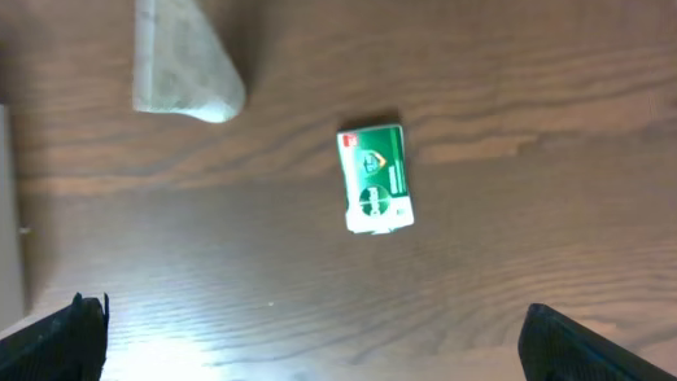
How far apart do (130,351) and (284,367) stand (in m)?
0.139

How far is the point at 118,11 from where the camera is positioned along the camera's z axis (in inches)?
13.83

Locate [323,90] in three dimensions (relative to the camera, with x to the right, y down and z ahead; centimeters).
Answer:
(-1.4, -9.1, 37.8)

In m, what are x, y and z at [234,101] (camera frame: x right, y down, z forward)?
(-0.086, -0.072, 0.337)

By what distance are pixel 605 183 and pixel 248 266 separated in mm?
347

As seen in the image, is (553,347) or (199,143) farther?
(199,143)

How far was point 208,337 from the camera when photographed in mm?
375

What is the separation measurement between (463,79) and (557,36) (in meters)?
0.100

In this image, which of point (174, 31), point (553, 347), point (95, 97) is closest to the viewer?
point (553, 347)

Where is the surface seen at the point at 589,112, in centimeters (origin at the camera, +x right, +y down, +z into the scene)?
(23.7, -7.5, 41.2)

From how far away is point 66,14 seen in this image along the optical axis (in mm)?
346

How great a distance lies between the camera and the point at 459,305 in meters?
0.404

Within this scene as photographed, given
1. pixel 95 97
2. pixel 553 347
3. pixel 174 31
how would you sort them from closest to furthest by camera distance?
pixel 553 347 → pixel 174 31 → pixel 95 97

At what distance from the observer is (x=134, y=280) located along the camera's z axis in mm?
364

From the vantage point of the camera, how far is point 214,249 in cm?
37.2

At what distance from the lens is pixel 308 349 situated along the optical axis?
1.270ft

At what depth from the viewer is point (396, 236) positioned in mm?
393

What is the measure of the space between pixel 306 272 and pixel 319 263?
0.014 m

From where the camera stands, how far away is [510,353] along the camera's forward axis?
1.353 ft

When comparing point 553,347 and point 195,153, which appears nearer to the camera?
point 553,347

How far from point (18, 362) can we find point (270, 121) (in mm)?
322

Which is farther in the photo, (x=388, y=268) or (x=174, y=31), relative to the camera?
(x=388, y=268)
